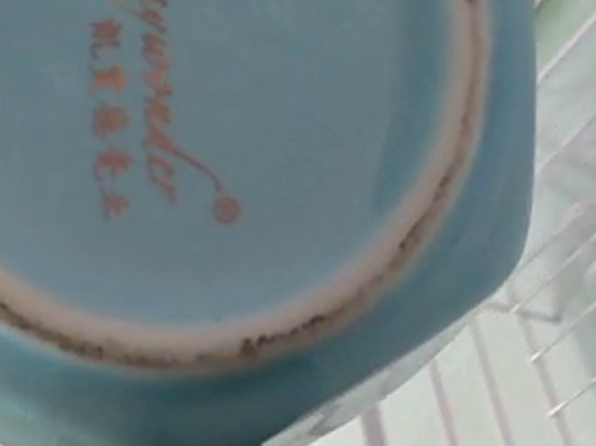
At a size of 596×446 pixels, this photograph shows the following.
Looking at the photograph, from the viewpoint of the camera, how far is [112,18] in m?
0.091

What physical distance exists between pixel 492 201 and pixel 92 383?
4.5 centimetres

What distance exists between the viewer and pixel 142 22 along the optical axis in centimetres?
9.2

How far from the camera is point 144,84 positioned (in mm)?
91

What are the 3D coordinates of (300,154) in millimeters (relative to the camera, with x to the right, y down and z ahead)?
(0, -6, 92)

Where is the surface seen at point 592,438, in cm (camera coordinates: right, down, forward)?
(12.8, 9.6, 41.7)

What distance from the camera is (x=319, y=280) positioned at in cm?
8.9

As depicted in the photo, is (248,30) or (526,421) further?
(526,421)

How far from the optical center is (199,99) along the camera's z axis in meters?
0.091

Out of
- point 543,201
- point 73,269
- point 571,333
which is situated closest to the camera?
point 73,269

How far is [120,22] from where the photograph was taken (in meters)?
0.091

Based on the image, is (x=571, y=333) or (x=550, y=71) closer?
(x=571, y=333)

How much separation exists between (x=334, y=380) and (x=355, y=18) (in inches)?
1.43

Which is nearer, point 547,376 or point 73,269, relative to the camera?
point 73,269

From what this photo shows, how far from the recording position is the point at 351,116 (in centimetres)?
9.4

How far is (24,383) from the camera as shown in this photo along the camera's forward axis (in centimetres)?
8.5

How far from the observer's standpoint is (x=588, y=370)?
17.12 inches

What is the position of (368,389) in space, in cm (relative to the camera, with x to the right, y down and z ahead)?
(0.7, 1.8, 9.9)

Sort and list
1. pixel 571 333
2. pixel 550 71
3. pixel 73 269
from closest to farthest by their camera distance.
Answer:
1. pixel 73 269
2. pixel 571 333
3. pixel 550 71

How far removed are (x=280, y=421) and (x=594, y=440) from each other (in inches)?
14.08

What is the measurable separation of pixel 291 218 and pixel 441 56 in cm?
2.3
